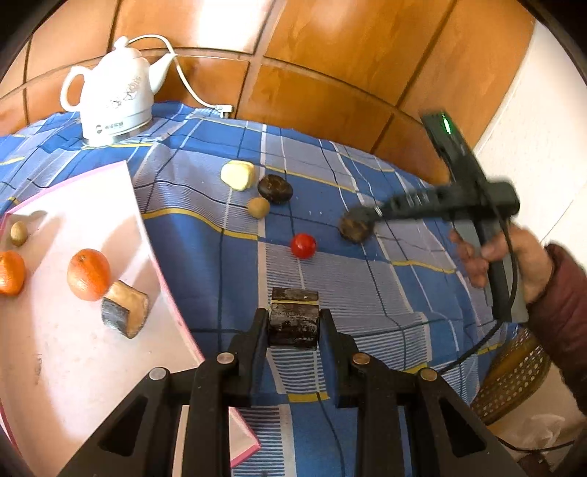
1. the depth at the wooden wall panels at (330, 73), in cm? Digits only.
39.4
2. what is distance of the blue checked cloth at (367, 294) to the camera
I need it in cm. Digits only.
23.2
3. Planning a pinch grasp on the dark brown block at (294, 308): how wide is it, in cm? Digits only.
2.5
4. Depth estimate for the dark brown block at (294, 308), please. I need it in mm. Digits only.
111
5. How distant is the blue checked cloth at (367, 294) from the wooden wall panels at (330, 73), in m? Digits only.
0.493
